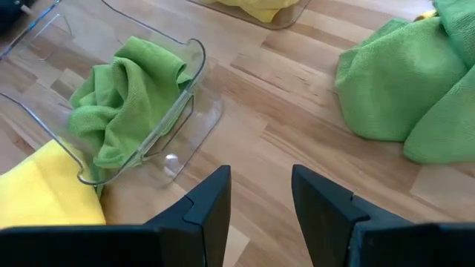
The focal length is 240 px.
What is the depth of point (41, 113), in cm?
39.6
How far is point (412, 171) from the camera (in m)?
0.252
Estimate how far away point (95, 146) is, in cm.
27.2
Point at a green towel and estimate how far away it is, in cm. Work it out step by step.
Position in the image: (128, 95)
Opposite edges: (88, 143), (162, 48)
Size in the image = √((162 − 88)² + (143 − 48)²) = 120 px
True size ≈ 14.3 cm
Distance from the camera = focal length × true size / size in the image = 240 × 14.3 / 120 = 28.6 cm
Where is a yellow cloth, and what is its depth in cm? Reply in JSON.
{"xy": [47, 199], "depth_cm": 27.8}
